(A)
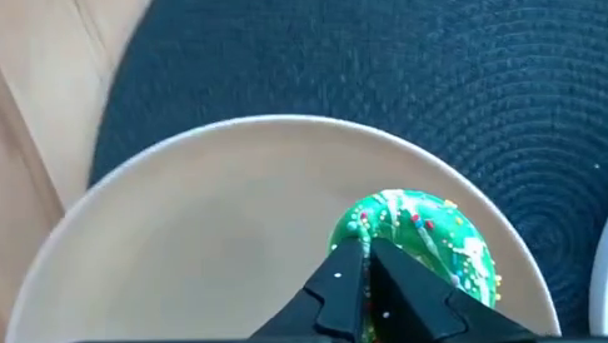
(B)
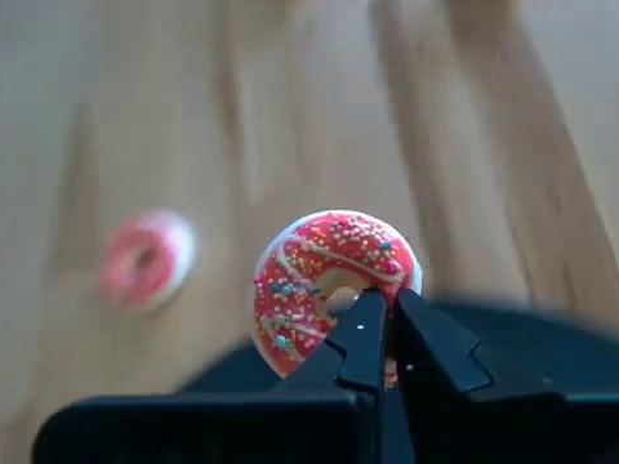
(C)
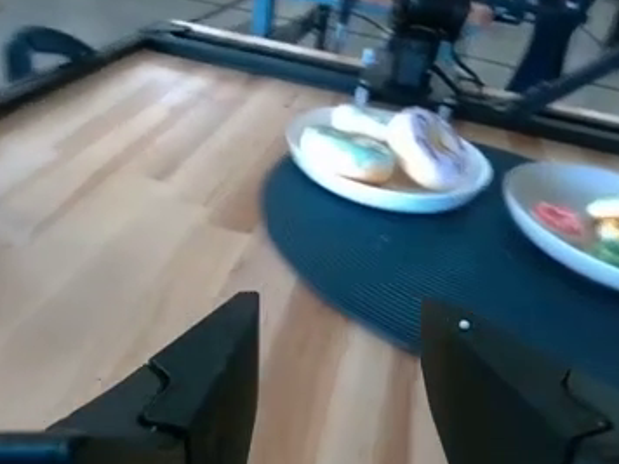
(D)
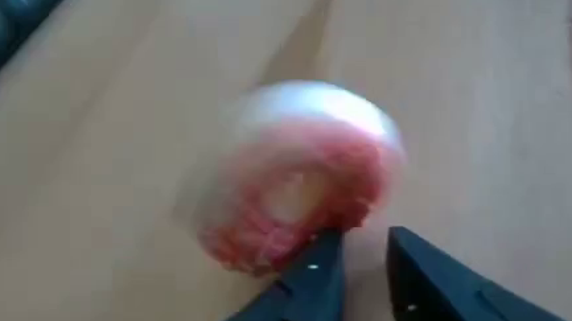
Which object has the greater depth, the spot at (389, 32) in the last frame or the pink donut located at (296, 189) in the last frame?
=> spot at (389, 32) in the last frame
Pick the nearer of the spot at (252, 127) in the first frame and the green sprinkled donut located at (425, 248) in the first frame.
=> green sprinkled donut located at (425, 248) in the first frame
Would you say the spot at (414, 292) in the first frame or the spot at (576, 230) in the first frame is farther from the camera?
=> spot at (576, 230) in the first frame
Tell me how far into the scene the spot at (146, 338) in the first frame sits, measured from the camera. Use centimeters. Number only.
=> 16.8
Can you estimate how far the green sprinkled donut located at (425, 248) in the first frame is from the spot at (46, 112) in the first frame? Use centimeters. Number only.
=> 16.5
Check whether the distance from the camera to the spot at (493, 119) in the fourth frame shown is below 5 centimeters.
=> Nope.
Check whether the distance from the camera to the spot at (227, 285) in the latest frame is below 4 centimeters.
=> Nope.
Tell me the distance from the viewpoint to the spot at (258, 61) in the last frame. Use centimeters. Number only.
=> 14.8
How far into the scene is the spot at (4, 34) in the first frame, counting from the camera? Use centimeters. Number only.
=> 17.9
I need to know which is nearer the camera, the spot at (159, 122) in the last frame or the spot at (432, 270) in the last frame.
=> spot at (432, 270) in the last frame
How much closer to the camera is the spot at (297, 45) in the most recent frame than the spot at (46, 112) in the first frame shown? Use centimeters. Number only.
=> 3.0
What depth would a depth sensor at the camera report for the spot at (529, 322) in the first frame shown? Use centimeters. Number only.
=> 14.1
